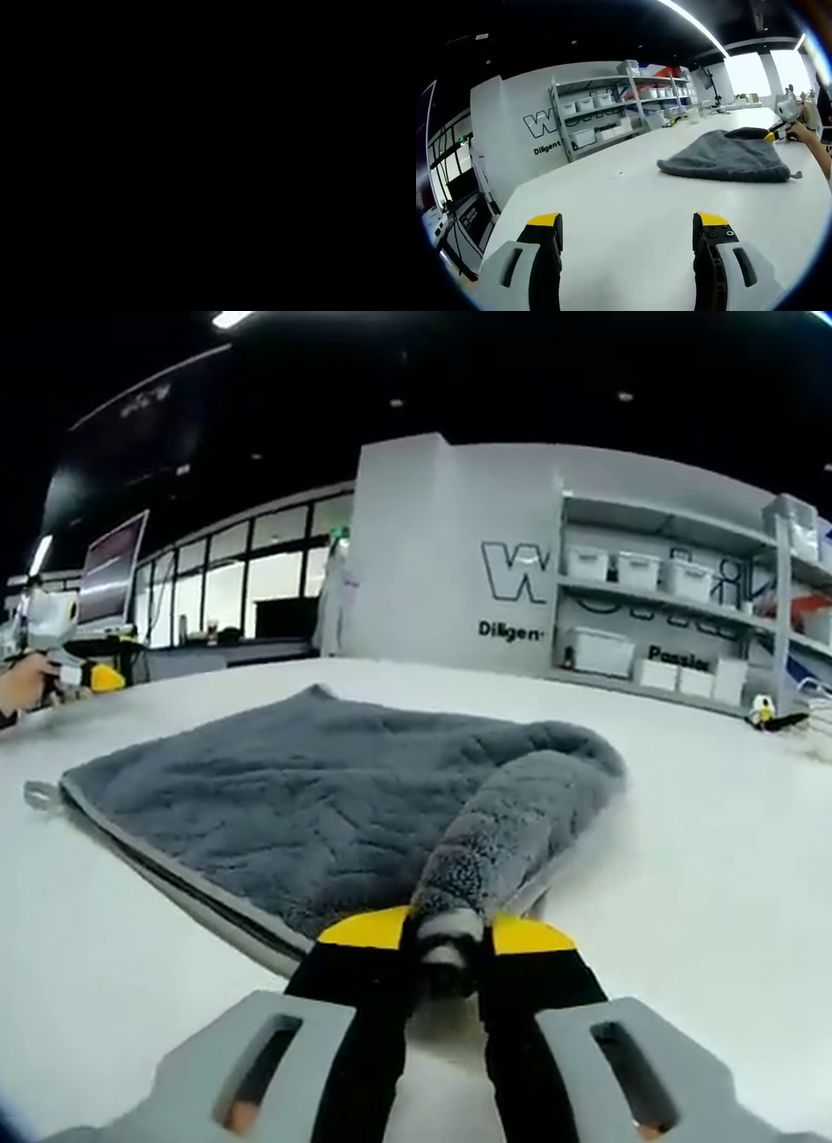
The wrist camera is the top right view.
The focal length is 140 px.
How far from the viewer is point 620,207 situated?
263mm

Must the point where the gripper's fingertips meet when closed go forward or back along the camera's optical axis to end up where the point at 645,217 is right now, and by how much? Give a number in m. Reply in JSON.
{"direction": "forward", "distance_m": 0.088}

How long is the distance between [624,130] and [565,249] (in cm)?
250.1

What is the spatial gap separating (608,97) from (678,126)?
161.4 centimetres

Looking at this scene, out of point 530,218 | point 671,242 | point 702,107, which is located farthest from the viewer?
point 702,107

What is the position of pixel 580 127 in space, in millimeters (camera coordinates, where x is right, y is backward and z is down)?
(-925, -2591, -556)

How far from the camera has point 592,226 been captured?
22.0cm

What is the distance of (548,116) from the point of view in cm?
222.0

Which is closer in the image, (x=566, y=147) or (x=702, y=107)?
(x=702, y=107)

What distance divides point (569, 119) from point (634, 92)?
1367 millimetres

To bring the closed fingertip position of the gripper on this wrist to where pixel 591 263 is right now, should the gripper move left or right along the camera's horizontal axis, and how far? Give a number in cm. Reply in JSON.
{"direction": "left", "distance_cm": 4.4}

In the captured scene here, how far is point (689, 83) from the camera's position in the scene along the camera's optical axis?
4224 mm

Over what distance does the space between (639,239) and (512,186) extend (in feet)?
8.608

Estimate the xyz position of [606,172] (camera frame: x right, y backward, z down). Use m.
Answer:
(-0.074, -0.508, 0.063)

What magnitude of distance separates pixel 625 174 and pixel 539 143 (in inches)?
92.34

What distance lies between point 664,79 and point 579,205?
371.1 cm

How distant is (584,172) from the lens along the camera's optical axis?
0.603 metres

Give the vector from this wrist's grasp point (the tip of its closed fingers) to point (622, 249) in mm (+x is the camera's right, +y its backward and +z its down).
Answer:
(-3, -33, 79)

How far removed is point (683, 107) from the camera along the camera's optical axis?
138.26 inches

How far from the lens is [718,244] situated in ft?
0.196

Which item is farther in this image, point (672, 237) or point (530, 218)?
point (530, 218)

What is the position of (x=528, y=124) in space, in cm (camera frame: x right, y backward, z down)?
(-178.1, -199.9, -55.6)

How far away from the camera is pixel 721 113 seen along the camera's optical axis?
1341mm

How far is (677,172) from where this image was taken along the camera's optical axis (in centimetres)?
31.3

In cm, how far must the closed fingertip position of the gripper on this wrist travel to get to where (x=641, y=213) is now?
11.9

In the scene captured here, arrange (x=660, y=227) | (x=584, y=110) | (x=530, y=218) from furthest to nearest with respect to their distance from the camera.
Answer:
1. (x=584, y=110)
2. (x=530, y=218)
3. (x=660, y=227)
